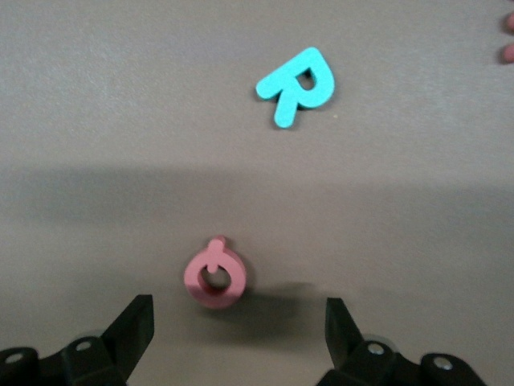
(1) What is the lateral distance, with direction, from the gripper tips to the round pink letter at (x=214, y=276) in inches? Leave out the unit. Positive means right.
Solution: -0.6
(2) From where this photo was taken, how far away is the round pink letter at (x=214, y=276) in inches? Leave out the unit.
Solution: 6.8
